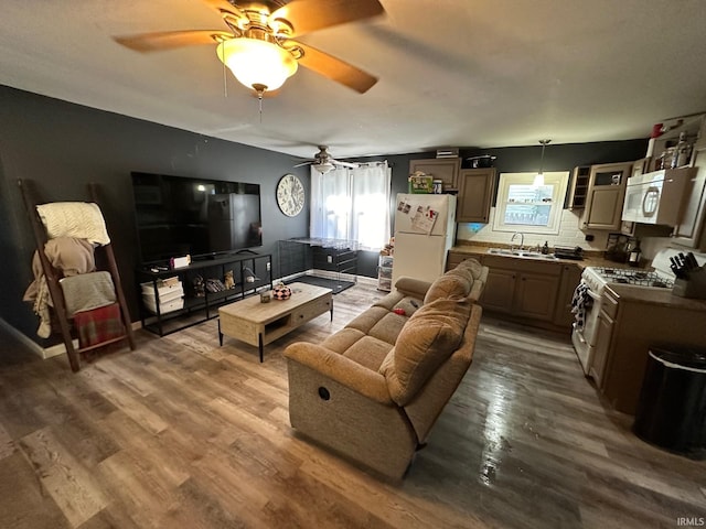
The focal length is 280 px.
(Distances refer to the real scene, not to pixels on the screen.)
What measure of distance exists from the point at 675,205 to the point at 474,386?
2.08 metres

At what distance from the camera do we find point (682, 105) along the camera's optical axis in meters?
2.16

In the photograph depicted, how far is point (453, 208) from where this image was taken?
12.8 feet

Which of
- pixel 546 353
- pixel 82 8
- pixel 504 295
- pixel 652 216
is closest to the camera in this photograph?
pixel 82 8

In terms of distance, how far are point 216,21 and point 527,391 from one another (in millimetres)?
3234

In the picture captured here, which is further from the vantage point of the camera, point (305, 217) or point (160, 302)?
point (305, 217)

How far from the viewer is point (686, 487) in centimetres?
152

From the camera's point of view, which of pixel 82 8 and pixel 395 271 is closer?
pixel 82 8

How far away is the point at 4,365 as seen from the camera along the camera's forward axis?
2.40 metres

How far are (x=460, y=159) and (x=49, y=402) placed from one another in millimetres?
4829

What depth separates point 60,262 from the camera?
91.1 inches

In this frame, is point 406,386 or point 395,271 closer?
point 406,386

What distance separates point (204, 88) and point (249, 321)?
192 centimetres

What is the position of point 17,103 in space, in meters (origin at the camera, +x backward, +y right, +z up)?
(-2.23, -2.69, 1.29)

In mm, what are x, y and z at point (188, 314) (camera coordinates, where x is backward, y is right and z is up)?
(-3580, -2119, -645)

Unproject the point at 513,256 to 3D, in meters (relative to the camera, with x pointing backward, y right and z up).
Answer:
(-3.51, 2.02, 0.10)

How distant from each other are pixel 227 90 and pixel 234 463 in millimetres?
2596

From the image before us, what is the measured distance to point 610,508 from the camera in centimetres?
141

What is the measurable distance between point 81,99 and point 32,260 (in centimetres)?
145

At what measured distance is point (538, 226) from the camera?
3.83 m

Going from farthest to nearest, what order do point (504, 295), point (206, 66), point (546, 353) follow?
point (504, 295), point (546, 353), point (206, 66)

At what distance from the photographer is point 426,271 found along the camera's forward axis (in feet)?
12.8

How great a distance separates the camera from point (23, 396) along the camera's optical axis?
2.06m
